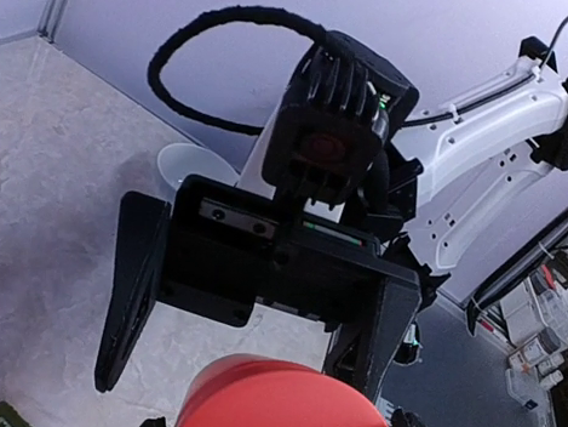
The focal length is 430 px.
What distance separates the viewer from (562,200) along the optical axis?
656mm

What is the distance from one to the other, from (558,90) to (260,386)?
41.7cm

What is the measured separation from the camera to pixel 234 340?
46.0 centimetres

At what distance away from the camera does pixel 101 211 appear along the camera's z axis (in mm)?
480

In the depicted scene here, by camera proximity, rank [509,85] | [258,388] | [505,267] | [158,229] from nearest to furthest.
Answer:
[258,388], [158,229], [509,85], [505,267]

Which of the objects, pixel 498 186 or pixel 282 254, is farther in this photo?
pixel 498 186

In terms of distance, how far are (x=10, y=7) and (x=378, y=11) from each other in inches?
24.96

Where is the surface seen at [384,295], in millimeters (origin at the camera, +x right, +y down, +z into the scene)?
(42, 34, 173)

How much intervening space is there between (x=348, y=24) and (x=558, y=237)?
51.9 cm

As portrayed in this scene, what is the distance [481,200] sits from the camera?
1.468 ft

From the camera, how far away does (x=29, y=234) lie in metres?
0.399

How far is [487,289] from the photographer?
77.0 centimetres

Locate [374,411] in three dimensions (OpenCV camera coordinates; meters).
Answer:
(0.019, 0.041, 0.082)

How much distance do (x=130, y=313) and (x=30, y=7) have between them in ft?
2.569

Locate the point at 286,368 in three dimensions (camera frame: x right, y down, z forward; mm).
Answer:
(1, 32, 85)

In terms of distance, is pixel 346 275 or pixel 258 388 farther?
pixel 346 275

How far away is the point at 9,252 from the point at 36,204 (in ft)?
0.258

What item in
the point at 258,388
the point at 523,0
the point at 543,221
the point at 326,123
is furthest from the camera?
the point at 543,221

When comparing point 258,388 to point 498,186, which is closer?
point 258,388

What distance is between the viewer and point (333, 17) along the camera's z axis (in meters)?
0.622

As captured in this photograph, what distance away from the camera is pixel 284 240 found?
18.1 centimetres

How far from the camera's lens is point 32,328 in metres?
0.335

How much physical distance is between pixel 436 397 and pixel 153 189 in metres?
0.503
